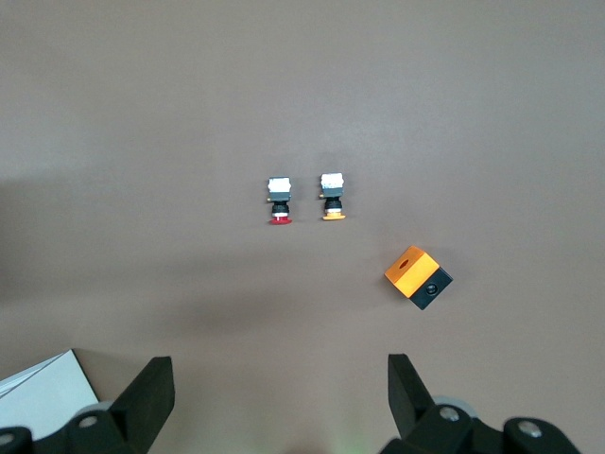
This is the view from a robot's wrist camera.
Depth to the point at x=316, y=372, please. I need it in centimetres.
Answer:
67.8 cm
how far between the point at x=102, y=269 and the point at x=16, y=439
I need it in centimetres.
Answer:
62.4 cm
From the camera, how far is the point at x=102, y=269? I need it in centimetres.
Answer:
65.1 cm
